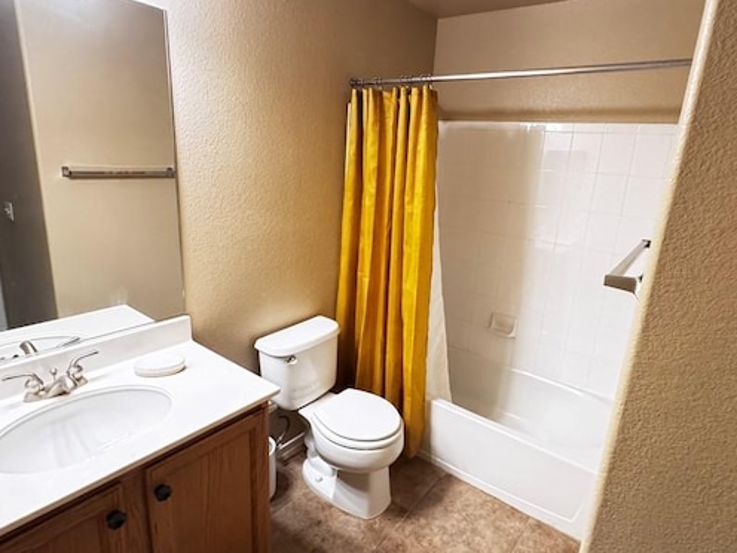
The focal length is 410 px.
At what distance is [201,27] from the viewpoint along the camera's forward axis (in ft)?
4.91

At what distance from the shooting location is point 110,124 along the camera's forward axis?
141 centimetres

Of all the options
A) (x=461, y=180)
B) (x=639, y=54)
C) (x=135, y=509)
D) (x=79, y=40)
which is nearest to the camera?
(x=135, y=509)

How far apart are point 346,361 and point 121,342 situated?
1179 millimetres

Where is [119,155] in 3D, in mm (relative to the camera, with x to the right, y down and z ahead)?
(-827, -407, 1448)

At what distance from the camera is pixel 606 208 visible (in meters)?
2.01

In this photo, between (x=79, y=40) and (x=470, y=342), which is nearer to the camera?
(x=79, y=40)

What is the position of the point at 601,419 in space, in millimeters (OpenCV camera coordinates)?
(1216, 747, 2062)

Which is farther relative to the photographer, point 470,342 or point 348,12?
point 470,342

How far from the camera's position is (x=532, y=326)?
7.74 ft

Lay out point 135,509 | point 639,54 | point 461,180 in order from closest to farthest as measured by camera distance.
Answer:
point 135,509
point 639,54
point 461,180

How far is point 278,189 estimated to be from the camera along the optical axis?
1.85 metres

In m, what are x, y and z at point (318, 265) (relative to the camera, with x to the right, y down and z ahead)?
(-0.25, -0.06, 2.13)

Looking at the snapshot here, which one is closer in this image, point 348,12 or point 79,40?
point 79,40

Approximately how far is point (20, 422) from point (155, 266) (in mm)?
593

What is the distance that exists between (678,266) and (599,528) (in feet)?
1.13

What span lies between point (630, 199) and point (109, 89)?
2209mm

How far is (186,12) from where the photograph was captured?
146 centimetres

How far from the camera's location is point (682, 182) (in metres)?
0.37

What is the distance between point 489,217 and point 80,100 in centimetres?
196

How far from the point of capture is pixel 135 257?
153 cm

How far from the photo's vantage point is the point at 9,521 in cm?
87

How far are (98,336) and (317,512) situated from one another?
114cm
